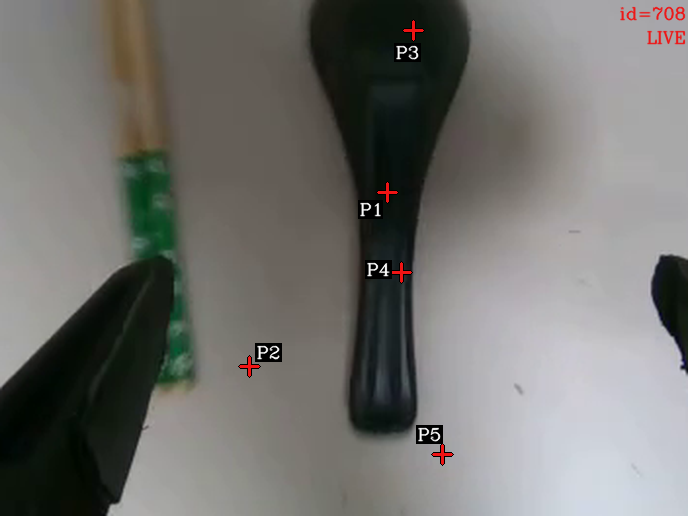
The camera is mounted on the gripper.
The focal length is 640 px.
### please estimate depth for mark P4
0.190 metres.

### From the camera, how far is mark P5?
0.210 metres.

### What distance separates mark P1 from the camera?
0.180 metres.

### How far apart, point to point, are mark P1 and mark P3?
0.044 metres.

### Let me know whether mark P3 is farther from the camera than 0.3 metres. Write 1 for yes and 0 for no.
0

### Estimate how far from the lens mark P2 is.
0.210 metres.

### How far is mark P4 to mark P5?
0.067 metres.

